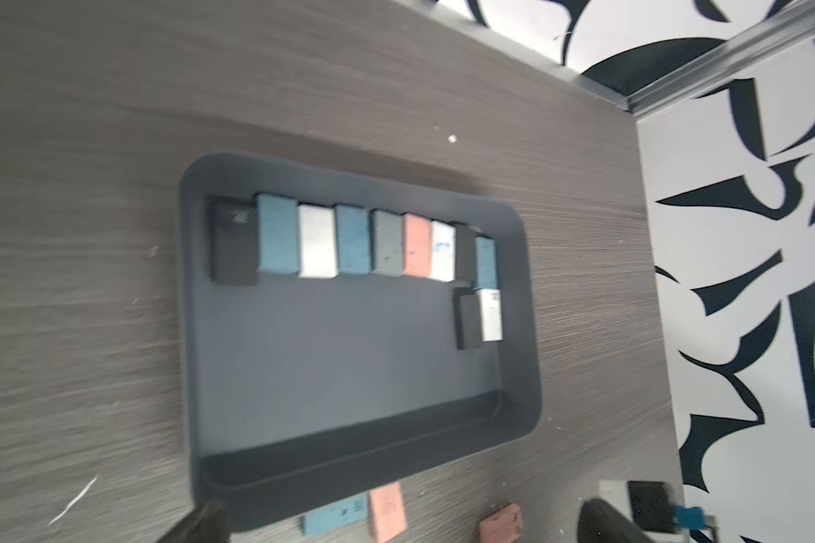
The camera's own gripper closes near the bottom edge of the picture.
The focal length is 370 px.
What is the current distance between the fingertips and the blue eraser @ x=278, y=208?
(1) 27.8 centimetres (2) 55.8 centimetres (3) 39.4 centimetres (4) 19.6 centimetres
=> (4)
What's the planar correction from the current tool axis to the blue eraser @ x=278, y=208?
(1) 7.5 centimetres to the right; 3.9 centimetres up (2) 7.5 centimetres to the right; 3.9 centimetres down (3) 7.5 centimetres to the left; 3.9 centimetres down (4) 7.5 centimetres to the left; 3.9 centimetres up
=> (4)
